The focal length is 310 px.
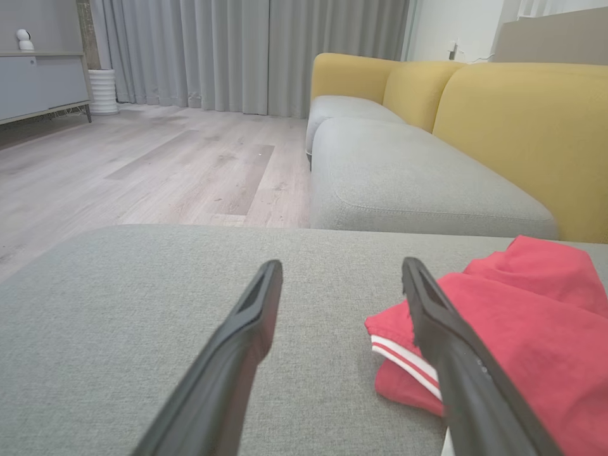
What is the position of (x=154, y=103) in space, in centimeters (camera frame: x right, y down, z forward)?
(-163.5, -137.4, 364.8)

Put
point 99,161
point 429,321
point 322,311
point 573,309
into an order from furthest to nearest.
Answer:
point 99,161
point 322,311
point 573,309
point 429,321

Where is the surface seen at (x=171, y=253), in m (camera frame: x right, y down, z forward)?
(-0.153, 0.031, 0.381)

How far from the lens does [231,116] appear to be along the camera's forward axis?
11.114 ft

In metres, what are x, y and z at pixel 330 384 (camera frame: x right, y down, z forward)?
(0.019, 0.114, 0.219)

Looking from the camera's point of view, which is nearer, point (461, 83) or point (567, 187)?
point (567, 187)

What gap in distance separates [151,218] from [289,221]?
51.7cm

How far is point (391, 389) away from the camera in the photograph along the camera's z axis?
20.2cm

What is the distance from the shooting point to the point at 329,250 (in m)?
0.393

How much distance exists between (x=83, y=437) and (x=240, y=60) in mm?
3774

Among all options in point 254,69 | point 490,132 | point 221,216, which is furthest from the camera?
point 254,69

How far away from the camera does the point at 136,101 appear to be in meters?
3.624

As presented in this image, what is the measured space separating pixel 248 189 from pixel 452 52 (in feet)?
5.611

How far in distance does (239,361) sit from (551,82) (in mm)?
1105

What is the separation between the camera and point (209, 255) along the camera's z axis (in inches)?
14.76

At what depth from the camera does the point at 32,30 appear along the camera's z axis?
244.3cm

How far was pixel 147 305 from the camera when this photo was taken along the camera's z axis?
29.5 centimetres

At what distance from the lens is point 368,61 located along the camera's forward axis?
8.546 feet

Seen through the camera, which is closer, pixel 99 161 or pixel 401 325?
pixel 401 325

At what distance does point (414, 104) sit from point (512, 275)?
180.7cm

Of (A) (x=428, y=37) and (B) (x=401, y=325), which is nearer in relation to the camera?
(B) (x=401, y=325)

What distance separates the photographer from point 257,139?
254.1 centimetres

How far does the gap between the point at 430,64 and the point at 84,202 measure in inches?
72.82
